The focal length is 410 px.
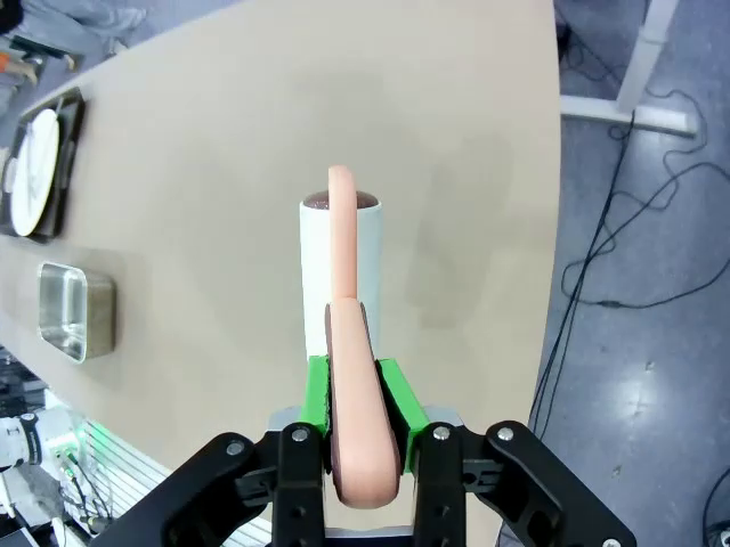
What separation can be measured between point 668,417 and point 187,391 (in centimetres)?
116.2

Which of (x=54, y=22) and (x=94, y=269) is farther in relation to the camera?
(x=54, y=22)

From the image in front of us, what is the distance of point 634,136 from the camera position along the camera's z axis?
3.038 ft

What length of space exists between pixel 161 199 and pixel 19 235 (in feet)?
1.580

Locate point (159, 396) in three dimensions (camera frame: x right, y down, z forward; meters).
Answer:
(-0.259, 0.143, 0.458)

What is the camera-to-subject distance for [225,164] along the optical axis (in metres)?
0.415

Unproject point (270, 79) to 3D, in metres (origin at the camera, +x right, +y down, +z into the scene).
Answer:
(-0.101, -0.214, 0.393)

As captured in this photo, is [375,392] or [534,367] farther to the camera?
[534,367]

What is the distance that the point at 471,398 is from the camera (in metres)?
0.315

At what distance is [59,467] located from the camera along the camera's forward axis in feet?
2.406

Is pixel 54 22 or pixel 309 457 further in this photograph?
pixel 54 22

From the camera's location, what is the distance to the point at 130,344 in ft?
1.578

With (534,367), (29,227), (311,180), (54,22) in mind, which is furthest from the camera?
(54,22)

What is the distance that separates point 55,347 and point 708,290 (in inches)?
56.63

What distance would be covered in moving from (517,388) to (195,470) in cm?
26.8

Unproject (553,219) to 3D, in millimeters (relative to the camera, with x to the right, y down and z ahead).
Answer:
(143, -47, 291)

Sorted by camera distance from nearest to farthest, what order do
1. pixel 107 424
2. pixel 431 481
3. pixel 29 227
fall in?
pixel 431 481
pixel 107 424
pixel 29 227

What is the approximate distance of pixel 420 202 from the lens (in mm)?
332

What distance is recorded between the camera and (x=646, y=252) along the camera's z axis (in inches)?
36.43

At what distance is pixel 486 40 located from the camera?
1.007 feet

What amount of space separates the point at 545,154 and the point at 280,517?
306 millimetres

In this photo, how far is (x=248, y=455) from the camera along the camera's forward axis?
97 millimetres

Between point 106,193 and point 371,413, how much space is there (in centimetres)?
57.1
